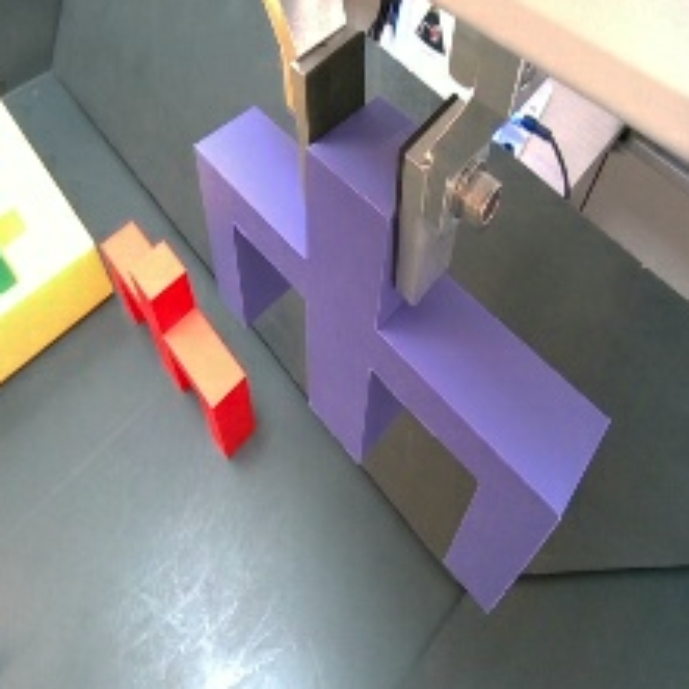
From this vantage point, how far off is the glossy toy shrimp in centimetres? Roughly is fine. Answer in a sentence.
I can't spot any glossy toy shrimp.
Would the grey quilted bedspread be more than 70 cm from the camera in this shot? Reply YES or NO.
I don't see any grey quilted bedspread in this image.
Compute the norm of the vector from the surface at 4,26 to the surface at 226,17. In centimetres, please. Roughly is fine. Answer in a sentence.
A straight line from the surface at 4,26 to the surface at 226,17 would be 31 cm long.
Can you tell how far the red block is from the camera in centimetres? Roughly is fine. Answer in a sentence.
The distance between the camera and the red block comes out to 37 cm.
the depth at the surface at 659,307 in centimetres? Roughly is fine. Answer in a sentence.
In this image, the depth of the surface at 659,307 is roughly 28 cm.
